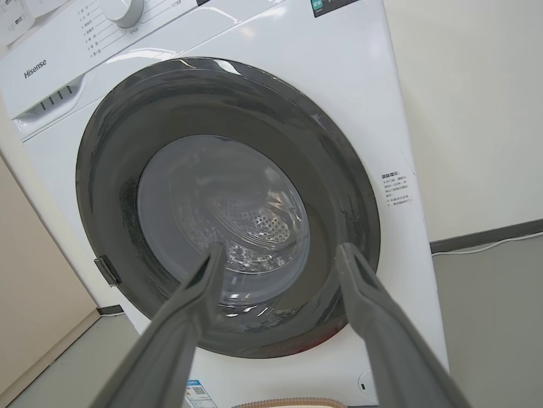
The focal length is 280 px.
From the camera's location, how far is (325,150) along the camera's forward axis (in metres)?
0.316

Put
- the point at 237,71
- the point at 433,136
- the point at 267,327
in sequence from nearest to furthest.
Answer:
the point at 237,71 → the point at 267,327 → the point at 433,136

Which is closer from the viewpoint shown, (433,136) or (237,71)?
(237,71)

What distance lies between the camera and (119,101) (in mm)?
364

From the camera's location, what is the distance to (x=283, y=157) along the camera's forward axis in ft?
1.130

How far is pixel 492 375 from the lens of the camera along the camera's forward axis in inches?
18.95

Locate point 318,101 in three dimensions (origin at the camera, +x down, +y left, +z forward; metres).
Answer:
(-0.118, -0.055, 0.321)

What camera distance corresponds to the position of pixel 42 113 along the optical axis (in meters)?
0.435

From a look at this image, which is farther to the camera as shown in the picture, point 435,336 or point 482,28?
point 482,28

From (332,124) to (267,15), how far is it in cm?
14.5

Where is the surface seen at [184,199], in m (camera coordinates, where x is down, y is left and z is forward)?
(-0.006, 0.145, 0.470)

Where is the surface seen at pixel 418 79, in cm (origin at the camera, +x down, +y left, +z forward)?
(-28.2, -33.3, 61.7)

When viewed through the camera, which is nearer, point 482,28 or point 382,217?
point 382,217

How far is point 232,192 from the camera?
0.445m

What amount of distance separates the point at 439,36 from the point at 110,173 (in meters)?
0.698

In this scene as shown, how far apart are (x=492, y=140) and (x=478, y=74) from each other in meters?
0.160

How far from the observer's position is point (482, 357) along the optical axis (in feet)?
1.699

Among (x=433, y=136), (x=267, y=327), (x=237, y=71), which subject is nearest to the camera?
(x=237, y=71)

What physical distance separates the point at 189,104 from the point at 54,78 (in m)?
0.236

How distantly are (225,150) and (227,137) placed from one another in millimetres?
23

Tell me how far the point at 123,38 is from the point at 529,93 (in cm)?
79.8

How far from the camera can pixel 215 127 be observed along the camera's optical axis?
362mm

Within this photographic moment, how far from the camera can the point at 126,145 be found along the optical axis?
402mm
